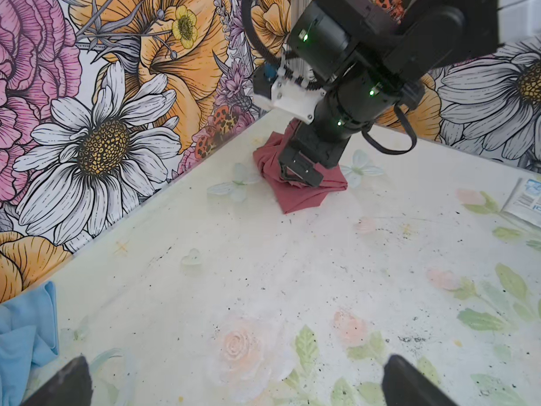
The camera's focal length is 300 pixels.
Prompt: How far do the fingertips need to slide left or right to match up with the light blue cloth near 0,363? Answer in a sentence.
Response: It's 291 mm left.

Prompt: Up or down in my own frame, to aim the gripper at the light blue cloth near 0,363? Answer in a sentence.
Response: Move down.

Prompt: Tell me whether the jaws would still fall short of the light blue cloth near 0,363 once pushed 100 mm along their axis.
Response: yes

